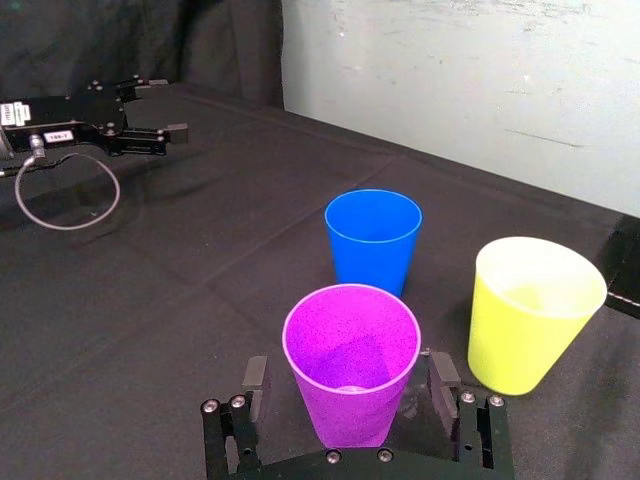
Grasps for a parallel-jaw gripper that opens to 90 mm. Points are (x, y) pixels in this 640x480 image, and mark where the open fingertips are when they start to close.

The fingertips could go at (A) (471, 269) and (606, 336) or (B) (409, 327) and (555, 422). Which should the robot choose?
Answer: A

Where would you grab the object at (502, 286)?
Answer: [[452, 283], [607, 343]]

